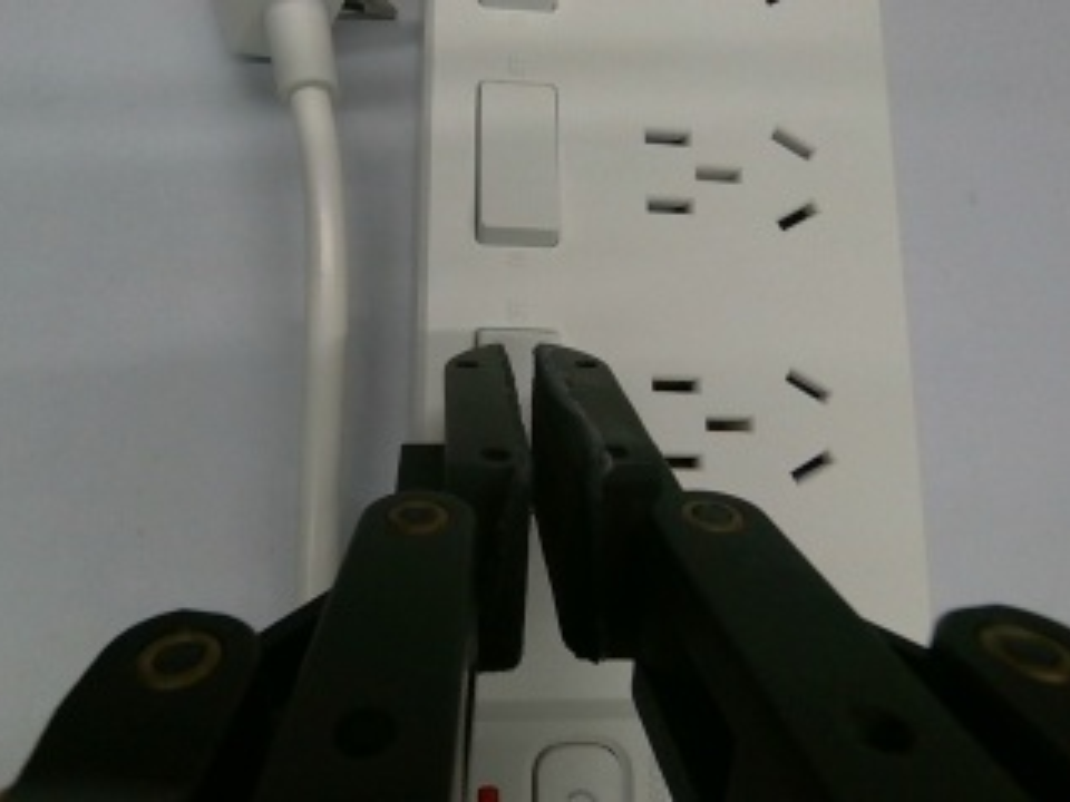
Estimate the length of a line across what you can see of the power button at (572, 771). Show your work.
Real span ~ 1.3 cm
Endpoints: (536, 771), (623, 771)
Span in pixels = 623 - 536 = 87 px
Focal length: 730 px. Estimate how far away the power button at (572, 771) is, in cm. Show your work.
Distance = focal length * real span / span in pixels = 730 * 1.3 / 87 = 10.9 cm
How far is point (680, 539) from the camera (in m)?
0.070
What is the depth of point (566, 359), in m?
0.094
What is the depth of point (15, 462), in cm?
13.1
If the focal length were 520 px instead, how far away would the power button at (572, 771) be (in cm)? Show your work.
Distance = focal length * real span / span in pixels = 520 * 1.3 / 87 = 7.8 cm
